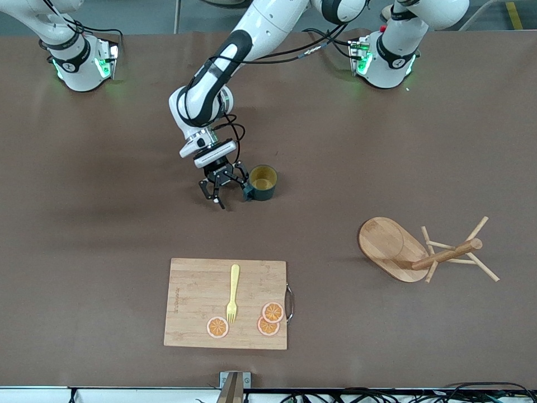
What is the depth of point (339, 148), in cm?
120.0
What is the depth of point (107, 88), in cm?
129.4
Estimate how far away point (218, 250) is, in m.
1.088
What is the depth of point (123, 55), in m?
1.343
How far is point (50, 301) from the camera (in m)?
1.040
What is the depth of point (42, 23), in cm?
104.7
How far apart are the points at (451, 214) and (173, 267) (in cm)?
84.9
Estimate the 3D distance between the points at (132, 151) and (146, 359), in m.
0.633
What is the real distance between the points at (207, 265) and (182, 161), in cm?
35.1
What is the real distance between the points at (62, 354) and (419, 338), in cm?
95.9
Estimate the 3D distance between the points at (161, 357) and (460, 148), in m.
1.115
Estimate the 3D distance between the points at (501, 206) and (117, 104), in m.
1.274
